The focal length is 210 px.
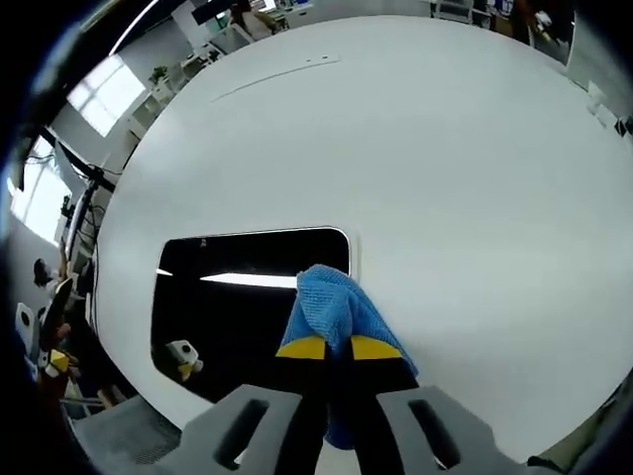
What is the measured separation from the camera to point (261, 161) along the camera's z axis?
209 millimetres

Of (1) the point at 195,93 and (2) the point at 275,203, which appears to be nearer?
(2) the point at 275,203

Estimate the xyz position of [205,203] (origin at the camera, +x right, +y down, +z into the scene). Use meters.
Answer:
(-0.123, -0.038, 0.211)

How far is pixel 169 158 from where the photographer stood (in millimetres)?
294

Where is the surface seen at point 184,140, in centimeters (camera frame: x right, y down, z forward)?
(-24.0, -17.4, 30.0)

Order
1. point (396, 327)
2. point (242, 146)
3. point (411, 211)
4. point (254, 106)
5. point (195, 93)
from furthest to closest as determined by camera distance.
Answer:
point (195, 93) > point (254, 106) > point (242, 146) > point (411, 211) > point (396, 327)

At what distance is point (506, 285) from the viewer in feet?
0.34

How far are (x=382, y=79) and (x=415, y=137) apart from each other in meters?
0.13

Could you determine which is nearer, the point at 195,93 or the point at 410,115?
the point at 410,115

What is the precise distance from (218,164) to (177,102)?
0.52m

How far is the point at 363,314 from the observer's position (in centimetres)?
10.0

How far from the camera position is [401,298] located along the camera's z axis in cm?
12.6

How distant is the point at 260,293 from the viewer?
15.0 centimetres

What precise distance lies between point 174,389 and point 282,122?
1.075 feet

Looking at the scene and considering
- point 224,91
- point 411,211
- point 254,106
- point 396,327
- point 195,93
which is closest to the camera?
point 396,327

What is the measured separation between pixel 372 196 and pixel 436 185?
0.06 metres

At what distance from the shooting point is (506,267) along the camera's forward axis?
109mm

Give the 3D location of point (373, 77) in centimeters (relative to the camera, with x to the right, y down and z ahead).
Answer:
(7.6, -22.7, 22.9)

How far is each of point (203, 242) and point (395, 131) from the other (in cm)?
21.6

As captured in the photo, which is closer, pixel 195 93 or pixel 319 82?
pixel 319 82

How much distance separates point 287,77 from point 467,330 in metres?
0.41

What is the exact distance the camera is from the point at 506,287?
0.10 meters

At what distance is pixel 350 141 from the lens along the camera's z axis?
0.19m
